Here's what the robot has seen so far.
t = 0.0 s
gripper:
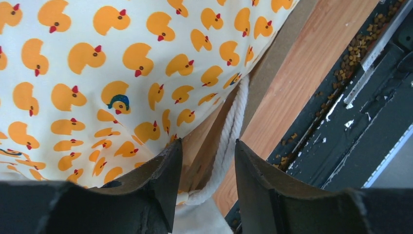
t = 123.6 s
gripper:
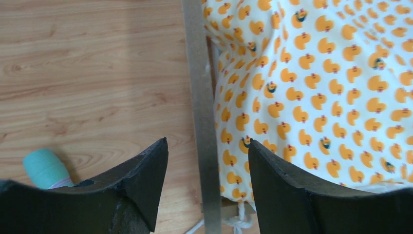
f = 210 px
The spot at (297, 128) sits twenty centimetres from the camera.
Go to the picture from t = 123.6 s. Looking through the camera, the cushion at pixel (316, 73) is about twenty-one centimetres away.
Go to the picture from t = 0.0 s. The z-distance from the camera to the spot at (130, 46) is ten centimetres.
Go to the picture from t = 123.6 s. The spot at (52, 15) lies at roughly forty centimetres from the camera.
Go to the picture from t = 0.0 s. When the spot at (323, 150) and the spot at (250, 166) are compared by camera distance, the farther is the spot at (323, 150).
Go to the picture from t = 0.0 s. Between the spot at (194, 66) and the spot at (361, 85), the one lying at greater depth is the spot at (361, 85).
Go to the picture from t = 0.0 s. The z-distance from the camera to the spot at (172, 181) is ten centimetres.
